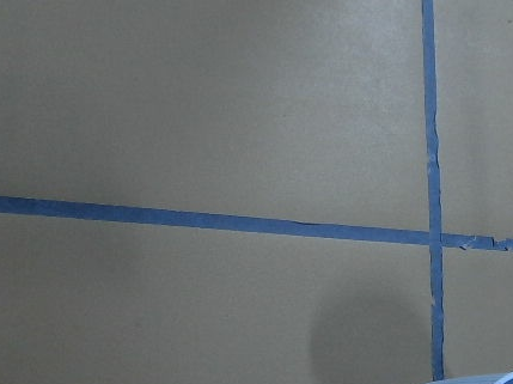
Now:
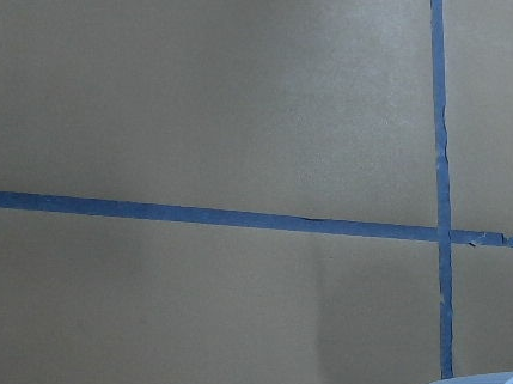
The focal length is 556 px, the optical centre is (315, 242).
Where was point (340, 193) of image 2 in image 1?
[332, 197]
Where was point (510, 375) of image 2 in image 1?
[498, 376]
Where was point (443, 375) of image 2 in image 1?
[434, 376]
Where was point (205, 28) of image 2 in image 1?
[199, 35]
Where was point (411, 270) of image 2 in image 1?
[403, 274]
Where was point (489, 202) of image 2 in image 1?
[480, 206]
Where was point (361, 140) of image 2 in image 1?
[353, 145]
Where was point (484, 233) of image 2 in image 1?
[475, 237]
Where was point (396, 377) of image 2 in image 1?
[388, 379]
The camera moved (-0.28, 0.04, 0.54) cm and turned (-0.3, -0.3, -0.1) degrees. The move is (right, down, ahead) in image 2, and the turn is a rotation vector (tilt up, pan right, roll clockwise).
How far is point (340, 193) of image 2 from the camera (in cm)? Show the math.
Match in image 1: (332, 197)
Lens distortion: small
Without the rotation = (332, 197) rotated by (0.3, 0.3, 0.1) degrees = (335, 194)
Shift in x = 335 − 340 = -5 px, too small to triangulate
Depth by eye ≈ 37.7 cm
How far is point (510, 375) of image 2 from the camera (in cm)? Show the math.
Match in image 1: (498, 376)
Lens distortion: small
Without the rotation = (498, 376) rotated by (0.3, 0.3, 0.1) degrees = (501, 373)
Shift in x = 501 − 510 = -9 px, too small to triangulate
Depth by eye ≈ 27.9 cm
